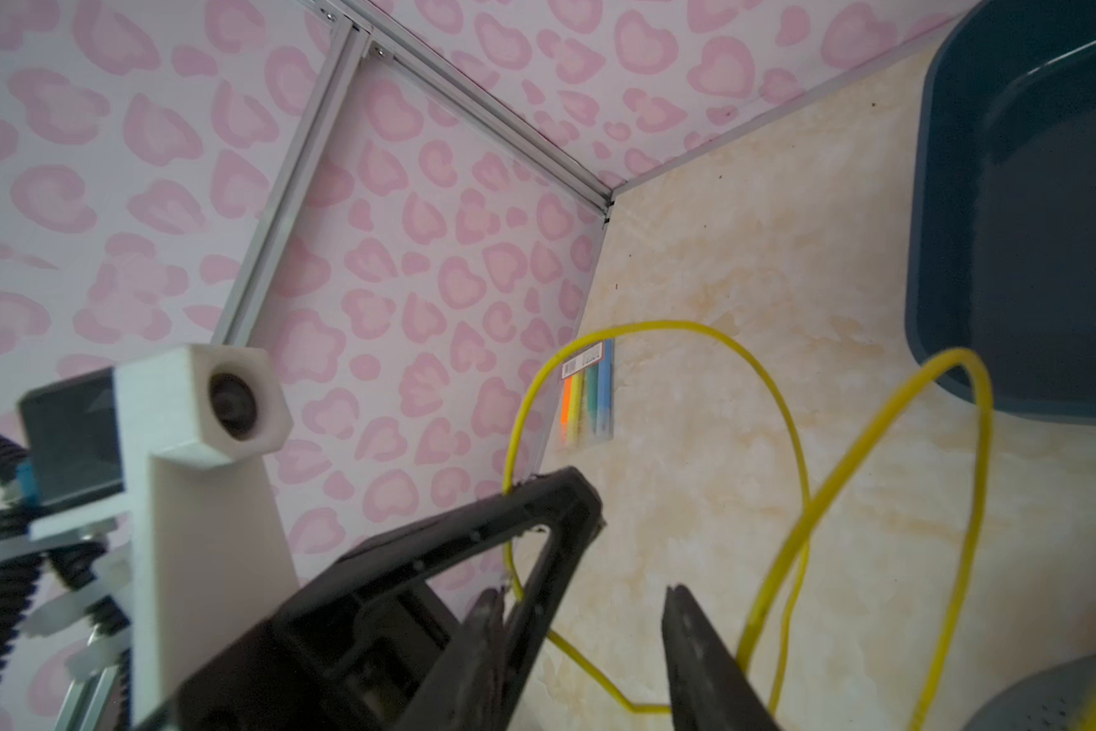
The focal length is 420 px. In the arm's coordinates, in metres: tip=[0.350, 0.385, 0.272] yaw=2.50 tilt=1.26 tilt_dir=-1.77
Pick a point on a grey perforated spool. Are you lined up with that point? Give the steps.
Grey perforated spool: at (1033, 715)
Where the gripper would land if lowered straight down: (951, 635)
Offset right in the picture ~ 0.032 m
Offset up in the picture ~ -0.026 m
Picture right, in the arm's axes = (cos(yaw), sin(yaw)) = (cos(2.50), sin(2.50)) = (-0.801, 0.598)
Picture up, in the arm's axes = (-sin(yaw), cos(yaw)) = (-0.598, -0.801)
Move = offset right * picture right + offset up * picture up = 0.032 * (-0.801, 0.598) + (-0.026) * (-0.598, -0.801) = (-0.010, 0.040) m
Goal = tip + move = (0.350, 0.385) + (-0.010, 0.040) = (0.340, 0.425) m
Length of the move = sqrt((-0.010)**2 + 0.040**2) = 0.041 m
Lined up (within 0.02 m)? 0.041 >= 0.02, so no
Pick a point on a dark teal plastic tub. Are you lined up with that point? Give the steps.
Dark teal plastic tub: at (1046, 278)
Where the gripper would land if lowered straight down: (951, 635)
Offset right in the picture ~ 0.110 m
Offset up in the picture ~ 0.161 m
Picture right, in the arm's axes = (cos(yaw), sin(yaw)) = (cos(2.50), sin(2.50)) = (-0.801, 0.598)
Picture up, in the arm's axes = (-sin(yaw), cos(yaw)) = (-0.598, -0.801)
Move = offset right * picture right + offset up * picture up = 0.110 * (-0.801, 0.598) + 0.161 * (-0.598, -0.801) = (-0.184, -0.063) m
Goal = tip + move = (0.350, 0.385) + (-0.184, -0.063) = (0.166, 0.322) m
Length of the move = sqrt((-0.184)**2 + (-0.063)**2) = 0.194 m
Lined up (within 0.02 m)? 0.194 >= 0.02, so no
